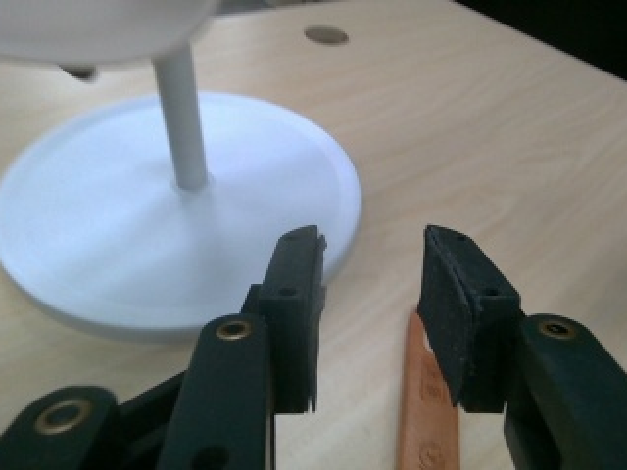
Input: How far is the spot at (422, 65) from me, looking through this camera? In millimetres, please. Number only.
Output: 438
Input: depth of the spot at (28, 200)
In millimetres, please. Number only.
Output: 242
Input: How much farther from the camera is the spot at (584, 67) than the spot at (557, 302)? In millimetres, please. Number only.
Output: 244
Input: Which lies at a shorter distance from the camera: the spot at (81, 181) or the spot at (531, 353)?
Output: spot at (531, 353)
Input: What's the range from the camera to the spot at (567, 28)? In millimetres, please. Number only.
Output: 1058
